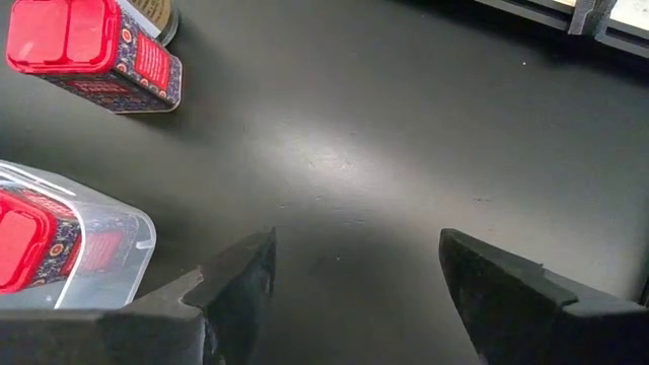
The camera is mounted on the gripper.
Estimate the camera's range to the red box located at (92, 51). Approx. 19.1cm
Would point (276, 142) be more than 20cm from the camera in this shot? Yes
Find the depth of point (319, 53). Approx. 26.6cm
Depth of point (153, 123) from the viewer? Approx. 27.0cm
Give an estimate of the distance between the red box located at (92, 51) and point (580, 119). Approx. 33.4cm
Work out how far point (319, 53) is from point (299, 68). Approx. 2.1cm
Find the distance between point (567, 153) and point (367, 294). Approx. 18.2cm
